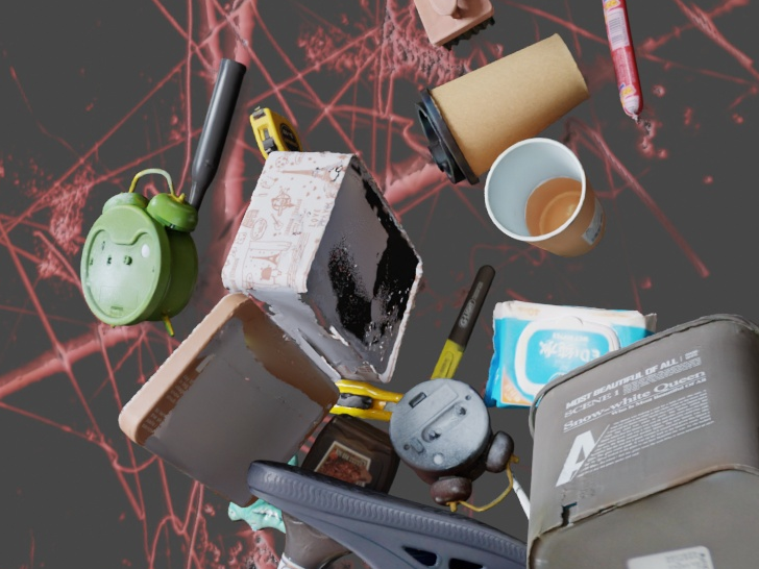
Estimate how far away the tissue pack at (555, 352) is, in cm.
77.8
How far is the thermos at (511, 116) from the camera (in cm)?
81.8
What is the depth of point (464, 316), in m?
0.833
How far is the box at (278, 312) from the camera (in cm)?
76.9
